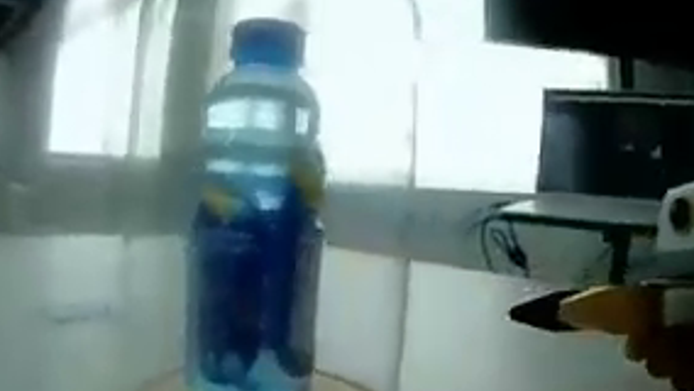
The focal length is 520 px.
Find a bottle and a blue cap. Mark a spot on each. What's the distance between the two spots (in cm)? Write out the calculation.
Bottle: pixel (255, 245), depth ≈ 24.5 cm
Blue cap: pixel (272, 42), depth ≈ 25.6 cm
Difference across the image ≈ 10.3 cm
Depth difference = 25.6 - 24.5 = 1.1 cm
Total distance = √(difference across the image² + depth difference²) = √(10.3² + 1.1²) = 10.4 cm
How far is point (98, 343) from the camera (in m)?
0.418
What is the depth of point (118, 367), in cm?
36.6
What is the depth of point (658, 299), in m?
0.235
